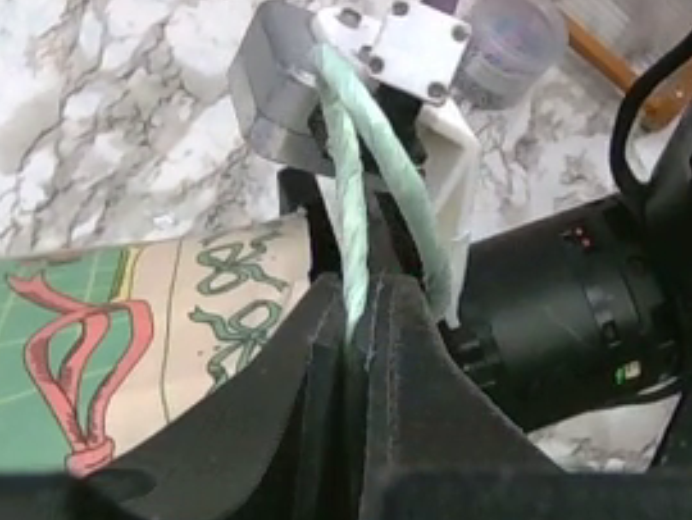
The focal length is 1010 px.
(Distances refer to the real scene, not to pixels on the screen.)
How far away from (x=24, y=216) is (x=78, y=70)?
0.087 m

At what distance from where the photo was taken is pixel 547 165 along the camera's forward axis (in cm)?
60.5

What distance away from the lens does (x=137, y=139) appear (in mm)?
503

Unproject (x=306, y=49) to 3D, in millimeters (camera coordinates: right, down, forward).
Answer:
(-9, -46, 218)

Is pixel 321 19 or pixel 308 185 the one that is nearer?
pixel 321 19

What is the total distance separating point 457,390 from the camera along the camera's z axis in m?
0.098

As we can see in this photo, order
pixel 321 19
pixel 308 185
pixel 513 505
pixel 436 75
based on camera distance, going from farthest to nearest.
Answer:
pixel 308 185, pixel 321 19, pixel 436 75, pixel 513 505

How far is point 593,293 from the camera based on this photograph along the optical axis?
26.4 cm

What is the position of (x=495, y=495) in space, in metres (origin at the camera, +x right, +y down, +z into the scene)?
(0.005, 0.008, 0.034)

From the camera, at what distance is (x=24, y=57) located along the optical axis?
497 millimetres

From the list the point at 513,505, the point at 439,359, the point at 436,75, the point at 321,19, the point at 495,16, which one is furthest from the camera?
the point at 495,16

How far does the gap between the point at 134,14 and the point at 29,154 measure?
106mm

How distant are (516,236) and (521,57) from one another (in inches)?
12.55

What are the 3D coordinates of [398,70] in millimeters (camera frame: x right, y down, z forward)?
(11, -40, 212)

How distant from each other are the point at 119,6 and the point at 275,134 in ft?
1.141

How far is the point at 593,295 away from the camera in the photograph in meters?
0.264

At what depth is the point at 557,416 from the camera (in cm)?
27.7

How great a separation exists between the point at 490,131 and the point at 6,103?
274 mm

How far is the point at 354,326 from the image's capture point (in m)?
0.120

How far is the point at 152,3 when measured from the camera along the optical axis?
0.541 metres

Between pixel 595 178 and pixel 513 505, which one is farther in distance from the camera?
pixel 595 178

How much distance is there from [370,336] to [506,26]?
0.489 meters

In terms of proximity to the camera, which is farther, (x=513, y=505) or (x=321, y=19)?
(x=321, y=19)
